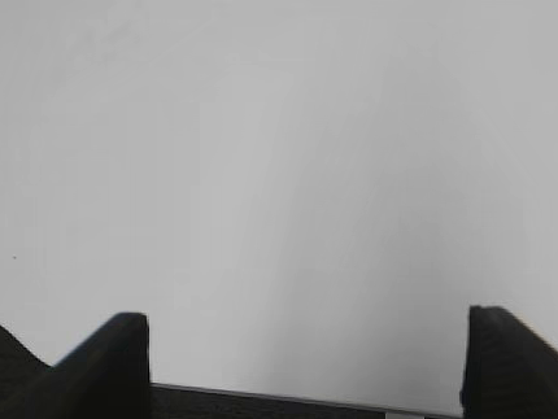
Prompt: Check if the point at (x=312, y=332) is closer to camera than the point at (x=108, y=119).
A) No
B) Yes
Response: B)

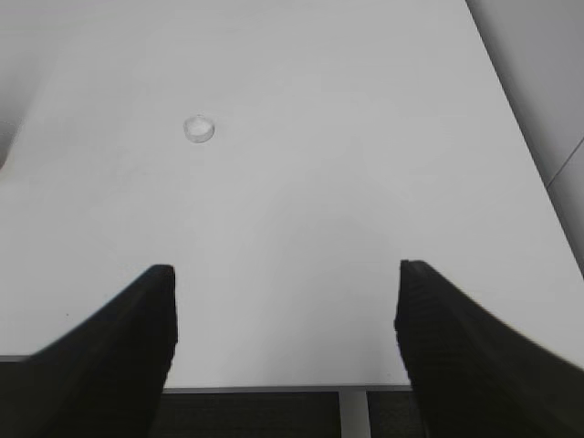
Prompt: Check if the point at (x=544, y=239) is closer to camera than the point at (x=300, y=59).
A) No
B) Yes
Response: B)

